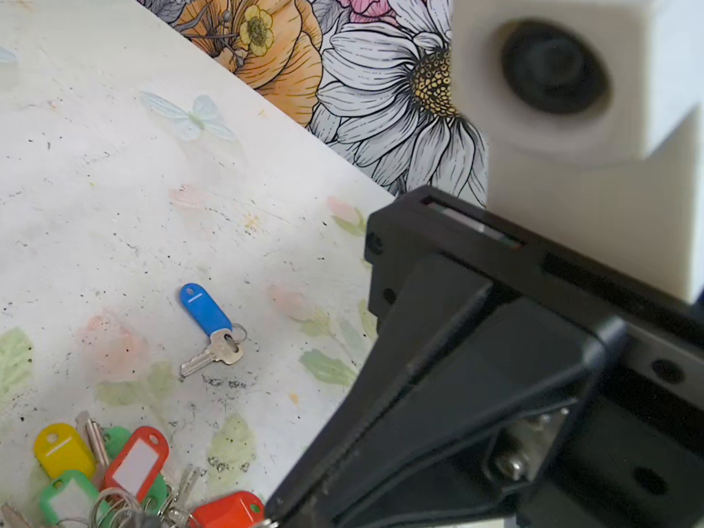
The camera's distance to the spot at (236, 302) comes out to thirty-five centimetres.
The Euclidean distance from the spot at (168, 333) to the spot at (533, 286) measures twenty-four centimetres.
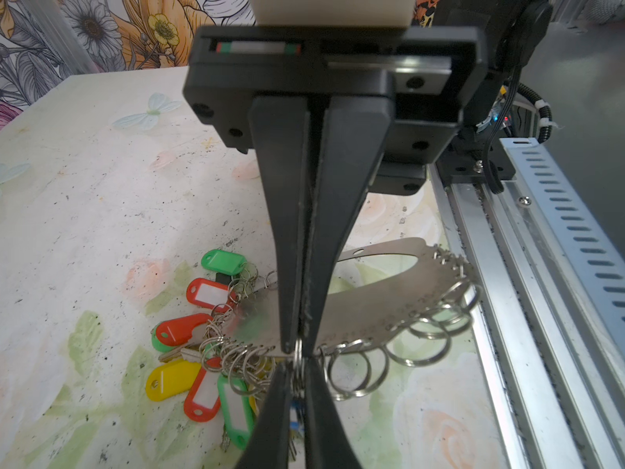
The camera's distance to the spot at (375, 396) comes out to eighteen centimetres.
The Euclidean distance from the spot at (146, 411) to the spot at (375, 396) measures sixteen centimetres.
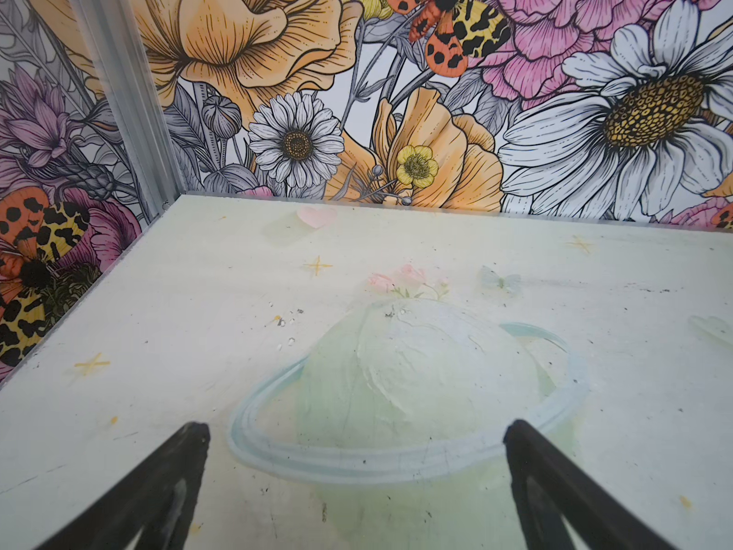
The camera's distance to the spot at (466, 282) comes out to thirty-three centimetres.
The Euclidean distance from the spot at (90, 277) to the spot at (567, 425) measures forty-seven centimetres.
